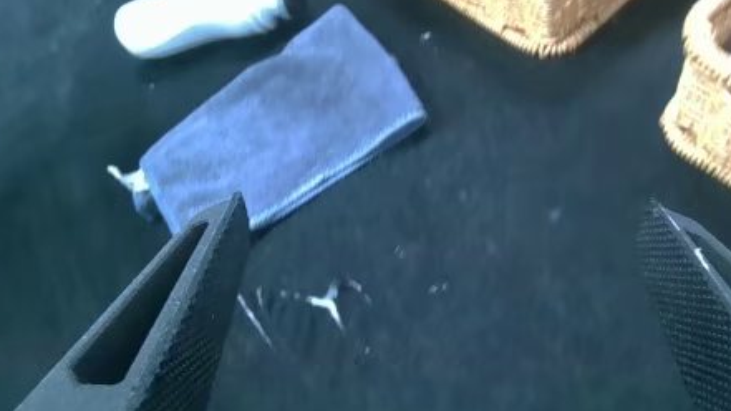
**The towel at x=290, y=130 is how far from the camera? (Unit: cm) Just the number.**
34.2

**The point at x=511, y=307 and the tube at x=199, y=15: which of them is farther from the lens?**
tube at x=199, y=15

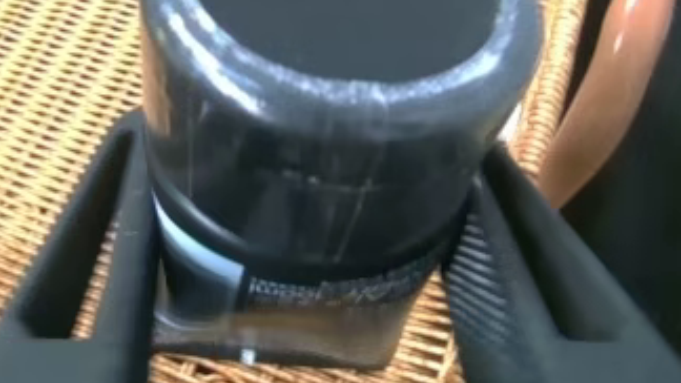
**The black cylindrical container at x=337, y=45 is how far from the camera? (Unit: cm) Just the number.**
7.3

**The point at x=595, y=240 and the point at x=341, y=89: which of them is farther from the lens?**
point at x=595, y=240

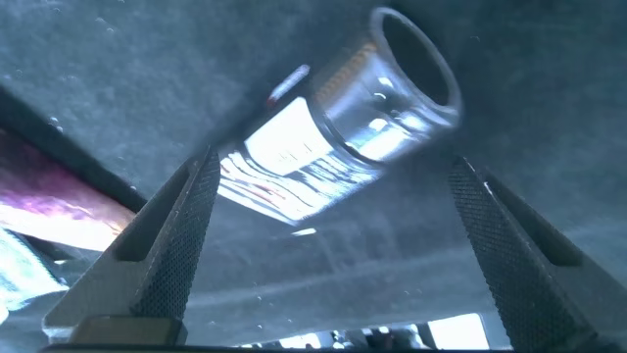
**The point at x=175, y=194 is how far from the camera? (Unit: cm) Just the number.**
10.0

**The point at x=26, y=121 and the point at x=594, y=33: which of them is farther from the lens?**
point at x=26, y=121

